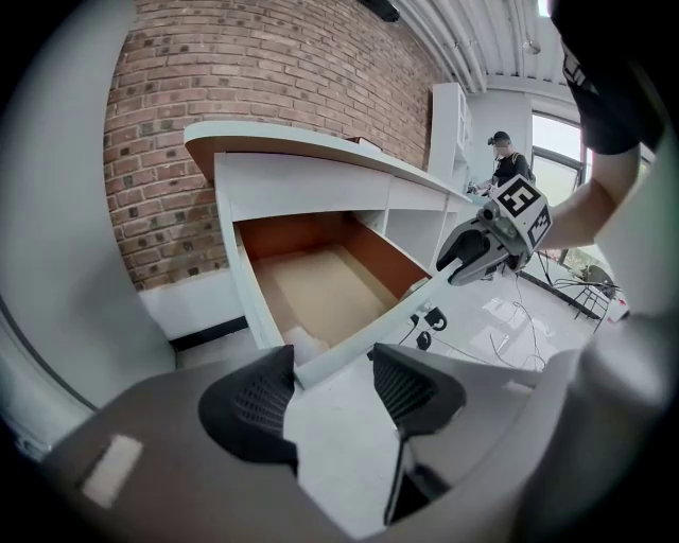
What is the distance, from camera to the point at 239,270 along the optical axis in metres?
0.192

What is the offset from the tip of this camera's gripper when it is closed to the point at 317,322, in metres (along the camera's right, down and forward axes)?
(-0.043, 0.043, 0.168)

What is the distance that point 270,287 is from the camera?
29.4cm

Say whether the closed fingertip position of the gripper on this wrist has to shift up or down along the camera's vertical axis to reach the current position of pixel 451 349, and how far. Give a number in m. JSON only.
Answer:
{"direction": "down", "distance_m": 0.397}

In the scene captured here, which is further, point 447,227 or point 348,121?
point 447,227

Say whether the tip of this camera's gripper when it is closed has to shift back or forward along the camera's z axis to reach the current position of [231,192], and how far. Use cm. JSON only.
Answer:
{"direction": "forward", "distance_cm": 4.3}

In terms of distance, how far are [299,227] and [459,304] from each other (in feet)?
4.201

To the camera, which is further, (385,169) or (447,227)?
(447,227)

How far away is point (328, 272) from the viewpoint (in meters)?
0.369

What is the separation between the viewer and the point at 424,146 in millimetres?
1268

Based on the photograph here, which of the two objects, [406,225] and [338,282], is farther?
[406,225]

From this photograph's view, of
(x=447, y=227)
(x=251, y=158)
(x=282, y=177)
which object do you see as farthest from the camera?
(x=447, y=227)

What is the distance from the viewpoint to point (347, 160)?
0.712 feet

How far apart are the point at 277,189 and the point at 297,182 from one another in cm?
3.0

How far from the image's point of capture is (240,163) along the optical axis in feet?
0.474

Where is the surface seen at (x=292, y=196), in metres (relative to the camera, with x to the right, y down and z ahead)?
(-0.062, -0.100, 0.203)

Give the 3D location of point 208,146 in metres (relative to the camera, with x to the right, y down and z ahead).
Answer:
(-0.121, -0.115, 0.102)

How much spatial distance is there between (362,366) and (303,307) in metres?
0.561

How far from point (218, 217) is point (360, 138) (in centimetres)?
61.1

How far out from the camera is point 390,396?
0.246ft

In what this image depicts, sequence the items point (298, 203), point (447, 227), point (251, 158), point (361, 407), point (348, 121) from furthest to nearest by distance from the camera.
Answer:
1. point (447, 227)
2. point (348, 121)
3. point (361, 407)
4. point (298, 203)
5. point (251, 158)

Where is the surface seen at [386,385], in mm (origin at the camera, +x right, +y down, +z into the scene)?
(29, 68, 79)

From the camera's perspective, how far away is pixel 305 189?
21.0 cm

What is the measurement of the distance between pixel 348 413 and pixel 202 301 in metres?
0.774

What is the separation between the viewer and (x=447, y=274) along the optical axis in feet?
0.672

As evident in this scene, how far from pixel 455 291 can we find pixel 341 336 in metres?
1.357

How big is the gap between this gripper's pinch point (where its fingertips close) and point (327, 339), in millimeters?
168
